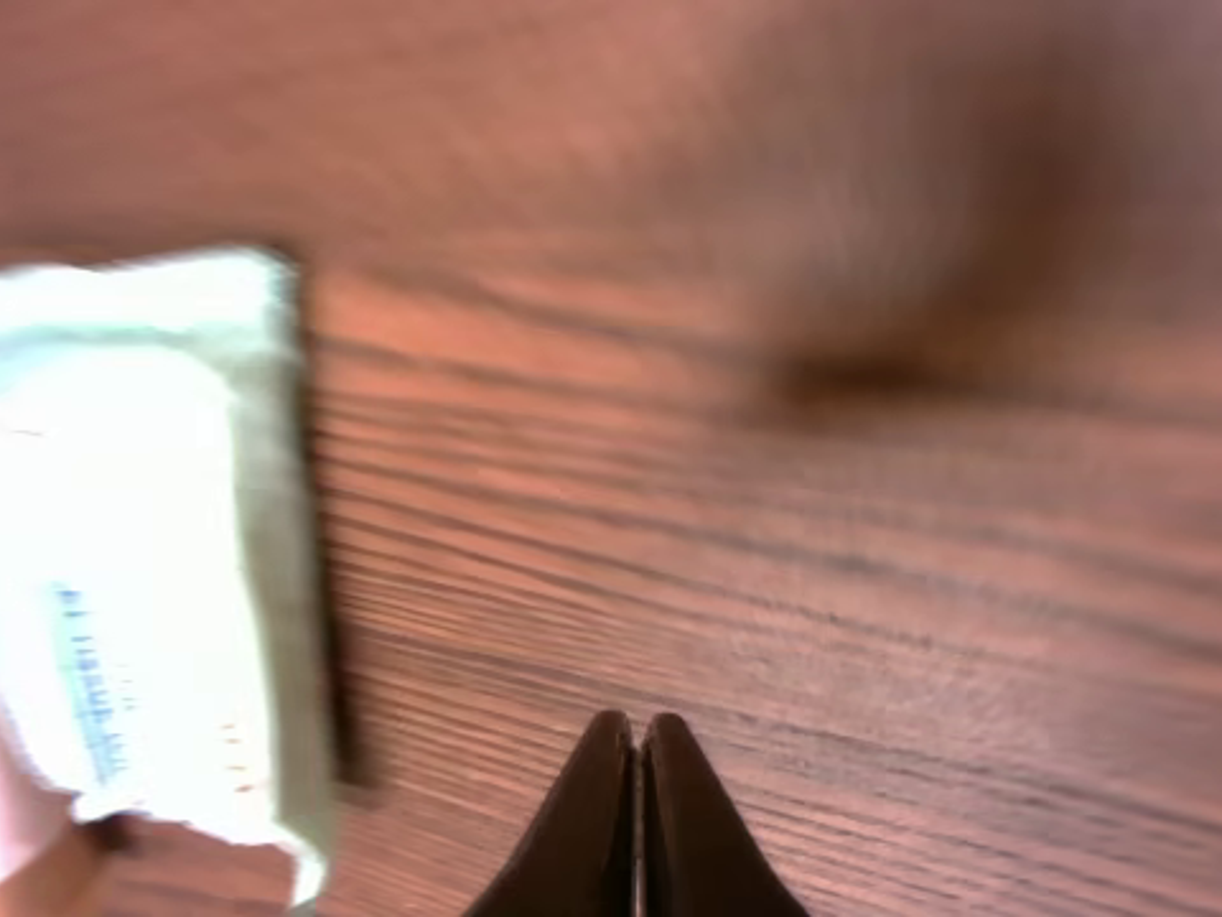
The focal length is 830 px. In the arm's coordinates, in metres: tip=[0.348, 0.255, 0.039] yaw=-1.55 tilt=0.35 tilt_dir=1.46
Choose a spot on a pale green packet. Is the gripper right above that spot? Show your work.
Pale green packet: pixel (128, 472)
Going straight down, the gripper lands at: (726, 575)
Offset right in the picture: about -0.101 m
Offset up in the picture: about 0.012 m
Picture right, in the arm's axes = (cos(yaw), sin(yaw)) = (cos(-1.55), sin(-1.55)) = (0.021, -1.000)
Picture up, in the arm's axes = (-sin(yaw), cos(yaw)) = (1.000, 0.021)
Move = offset right * picture right + offset up * picture up = -0.101 * (0.021, -1.000) + 0.012 * (1.000, 0.021) = (0.010, 0.101) m
Goal = tip + move = (0.348, 0.255) + (0.010, 0.101) = (0.358, 0.356) m
Length of the move = sqrt(0.010^2 + 0.101^2) = 0.101 m
Lined up (within 0.02 m)? 0.101 >= 0.02, so no
